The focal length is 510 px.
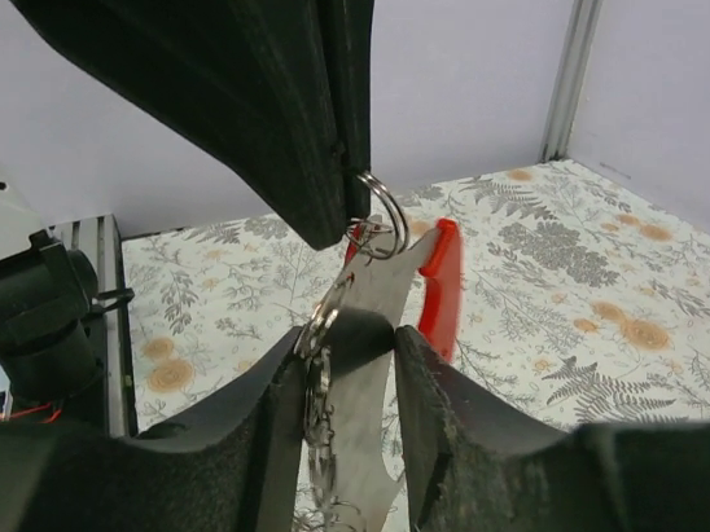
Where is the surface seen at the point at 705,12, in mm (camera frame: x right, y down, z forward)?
(435, -315, 627)

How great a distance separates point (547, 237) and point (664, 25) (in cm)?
33.6

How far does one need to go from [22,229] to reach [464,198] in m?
0.548

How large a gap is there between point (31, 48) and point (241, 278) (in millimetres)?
337

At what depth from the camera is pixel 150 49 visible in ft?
0.324

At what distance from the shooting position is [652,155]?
735mm

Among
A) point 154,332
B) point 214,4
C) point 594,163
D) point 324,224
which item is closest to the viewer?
point 214,4

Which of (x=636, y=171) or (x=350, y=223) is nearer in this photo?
(x=350, y=223)

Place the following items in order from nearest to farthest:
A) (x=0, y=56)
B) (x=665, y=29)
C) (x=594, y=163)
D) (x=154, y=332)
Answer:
(x=154, y=332) < (x=0, y=56) < (x=665, y=29) < (x=594, y=163)

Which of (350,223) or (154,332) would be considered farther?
(154,332)

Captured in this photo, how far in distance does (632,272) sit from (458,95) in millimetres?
372

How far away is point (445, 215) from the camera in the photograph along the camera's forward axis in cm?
68.4

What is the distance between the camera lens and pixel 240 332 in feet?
1.615

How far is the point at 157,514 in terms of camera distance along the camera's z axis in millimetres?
35

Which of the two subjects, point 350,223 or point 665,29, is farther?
point 665,29

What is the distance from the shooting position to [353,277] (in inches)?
4.88

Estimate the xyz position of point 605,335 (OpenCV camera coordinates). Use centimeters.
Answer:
(24.5, 6.8, 49.1)

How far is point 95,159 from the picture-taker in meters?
0.635

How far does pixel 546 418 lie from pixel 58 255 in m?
0.387

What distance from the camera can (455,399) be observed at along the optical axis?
0.090 meters

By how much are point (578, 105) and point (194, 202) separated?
0.635m

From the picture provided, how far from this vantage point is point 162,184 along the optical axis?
0.681 meters

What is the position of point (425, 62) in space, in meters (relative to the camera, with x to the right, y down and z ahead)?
(0.101, -0.292, 0.730)
